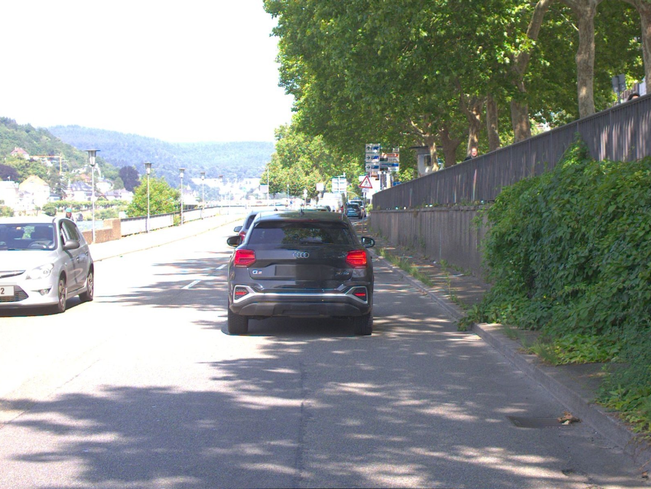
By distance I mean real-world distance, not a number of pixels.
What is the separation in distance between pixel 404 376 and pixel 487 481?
506 centimetres

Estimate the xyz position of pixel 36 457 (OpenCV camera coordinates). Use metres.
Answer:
(-1.80, 1.31, 8.68)

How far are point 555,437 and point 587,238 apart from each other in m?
5.80

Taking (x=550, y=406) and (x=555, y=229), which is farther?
(x=555, y=229)

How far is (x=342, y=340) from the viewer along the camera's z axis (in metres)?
16.6

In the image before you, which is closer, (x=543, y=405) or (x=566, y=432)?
(x=566, y=432)

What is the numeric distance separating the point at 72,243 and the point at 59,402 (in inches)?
480

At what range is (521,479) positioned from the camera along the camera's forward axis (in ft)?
27.2

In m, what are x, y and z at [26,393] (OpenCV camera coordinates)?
(-2.48, 1.22, 11.58)

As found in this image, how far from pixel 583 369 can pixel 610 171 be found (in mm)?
3211

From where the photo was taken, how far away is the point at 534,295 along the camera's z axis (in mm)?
18115

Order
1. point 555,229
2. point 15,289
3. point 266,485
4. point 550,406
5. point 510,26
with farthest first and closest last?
point 510,26, point 15,289, point 555,229, point 550,406, point 266,485

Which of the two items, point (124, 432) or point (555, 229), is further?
point (555, 229)

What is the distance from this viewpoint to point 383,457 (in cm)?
897

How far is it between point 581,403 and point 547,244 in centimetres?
677

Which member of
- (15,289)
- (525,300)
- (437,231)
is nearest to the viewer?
(525,300)

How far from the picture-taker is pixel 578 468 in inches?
341

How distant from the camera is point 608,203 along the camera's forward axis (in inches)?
534

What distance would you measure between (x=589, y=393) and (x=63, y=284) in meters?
11.8

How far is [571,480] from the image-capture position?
825 centimetres

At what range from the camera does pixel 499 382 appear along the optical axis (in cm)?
1291

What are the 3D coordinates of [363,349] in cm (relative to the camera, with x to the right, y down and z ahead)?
(43, 116, 1558)

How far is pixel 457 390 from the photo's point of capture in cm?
1222
